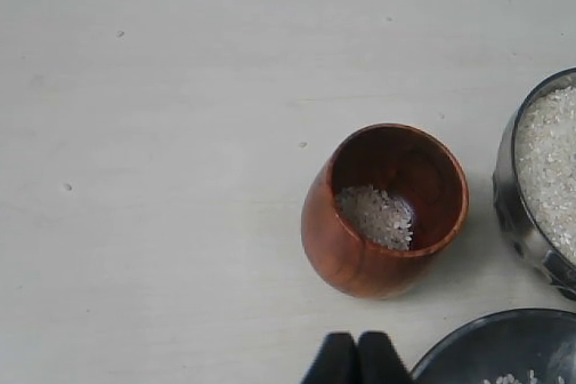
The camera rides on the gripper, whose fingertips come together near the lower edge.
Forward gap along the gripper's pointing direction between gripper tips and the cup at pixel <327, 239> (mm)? about 128 millimetres
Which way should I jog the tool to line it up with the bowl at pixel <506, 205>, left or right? right
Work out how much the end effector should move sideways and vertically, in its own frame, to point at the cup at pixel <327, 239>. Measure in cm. 1.1 centimetres to the left, 2.0 centimetres down
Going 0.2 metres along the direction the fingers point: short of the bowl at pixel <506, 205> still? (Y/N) N
